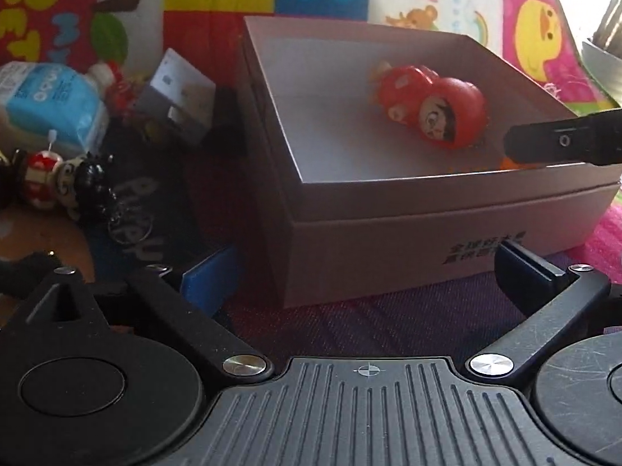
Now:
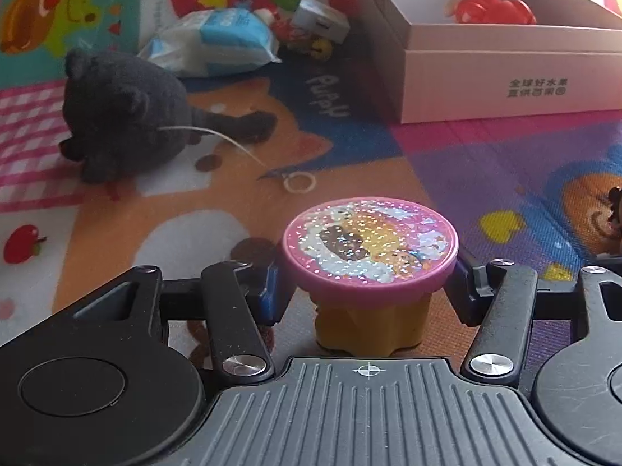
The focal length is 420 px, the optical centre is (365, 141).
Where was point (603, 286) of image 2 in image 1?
on the gripper
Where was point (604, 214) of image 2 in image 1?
hidden
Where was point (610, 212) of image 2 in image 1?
hidden
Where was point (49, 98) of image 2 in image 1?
out of view
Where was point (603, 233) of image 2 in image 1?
hidden
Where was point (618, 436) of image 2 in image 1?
on the gripper
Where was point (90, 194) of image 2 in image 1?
out of view
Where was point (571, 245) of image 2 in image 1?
out of view
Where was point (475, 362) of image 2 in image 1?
on the gripper
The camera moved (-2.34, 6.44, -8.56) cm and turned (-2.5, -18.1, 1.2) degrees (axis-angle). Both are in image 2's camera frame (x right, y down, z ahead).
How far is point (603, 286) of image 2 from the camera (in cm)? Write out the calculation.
Same point in image 1: it moves with the camera, so can't triangulate
Depth ≈ 8.5 cm
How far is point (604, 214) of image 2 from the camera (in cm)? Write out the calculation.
Same point in image 1: hidden, so can't triangulate
Depth ≈ 20.3 cm
